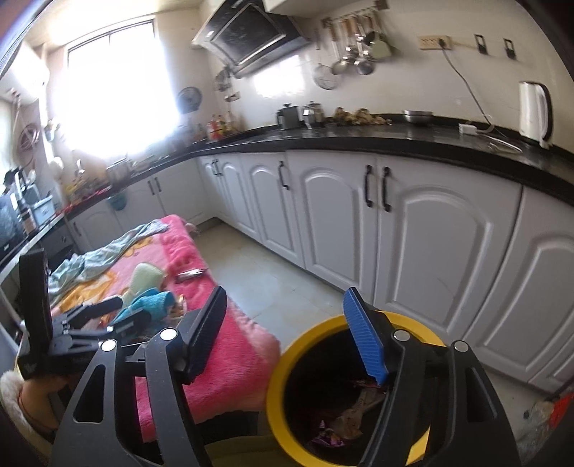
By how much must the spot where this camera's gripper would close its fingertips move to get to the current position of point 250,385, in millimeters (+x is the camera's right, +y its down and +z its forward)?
(-45, 155, 104)

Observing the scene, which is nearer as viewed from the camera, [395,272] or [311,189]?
[395,272]

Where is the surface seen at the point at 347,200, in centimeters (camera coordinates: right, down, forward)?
(20.0, -11.4, 68.7)

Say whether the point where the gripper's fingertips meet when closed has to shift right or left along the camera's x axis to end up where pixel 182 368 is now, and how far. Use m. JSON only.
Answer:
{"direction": "left", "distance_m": 0.040}

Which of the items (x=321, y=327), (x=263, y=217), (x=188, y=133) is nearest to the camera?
(x=321, y=327)

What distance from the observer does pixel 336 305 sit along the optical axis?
0.99m

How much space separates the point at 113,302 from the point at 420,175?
2.117 feet

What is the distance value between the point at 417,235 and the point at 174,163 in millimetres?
1798

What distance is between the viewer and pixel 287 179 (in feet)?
2.91

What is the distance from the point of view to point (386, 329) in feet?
0.28

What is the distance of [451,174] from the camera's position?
37.5 cm

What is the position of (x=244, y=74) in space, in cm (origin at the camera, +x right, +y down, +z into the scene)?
(-34.7, -138.7, 150.2)

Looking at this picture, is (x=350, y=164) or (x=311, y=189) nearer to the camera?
(x=350, y=164)

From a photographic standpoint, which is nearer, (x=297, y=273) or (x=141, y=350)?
(x=141, y=350)

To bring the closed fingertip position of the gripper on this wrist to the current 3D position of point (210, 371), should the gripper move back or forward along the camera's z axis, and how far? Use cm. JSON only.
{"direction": "forward", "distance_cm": 11.1}

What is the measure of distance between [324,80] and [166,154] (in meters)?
1.73

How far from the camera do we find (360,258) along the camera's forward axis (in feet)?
2.50

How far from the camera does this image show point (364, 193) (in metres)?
0.61

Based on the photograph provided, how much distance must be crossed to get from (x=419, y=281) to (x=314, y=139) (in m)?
0.55

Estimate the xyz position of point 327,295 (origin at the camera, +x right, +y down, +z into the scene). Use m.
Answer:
(0.208, 0.296, 1.056)

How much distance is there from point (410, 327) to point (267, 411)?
0.25m

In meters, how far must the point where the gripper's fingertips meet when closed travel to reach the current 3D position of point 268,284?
1.12

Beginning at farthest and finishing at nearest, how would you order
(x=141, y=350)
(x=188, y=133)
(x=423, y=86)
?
(x=188, y=133)
(x=423, y=86)
(x=141, y=350)

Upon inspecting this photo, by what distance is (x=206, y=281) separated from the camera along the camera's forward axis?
41.1cm

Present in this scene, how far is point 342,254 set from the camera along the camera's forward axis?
83.1cm

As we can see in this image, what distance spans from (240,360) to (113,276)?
506mm

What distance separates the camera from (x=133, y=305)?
0.30 m
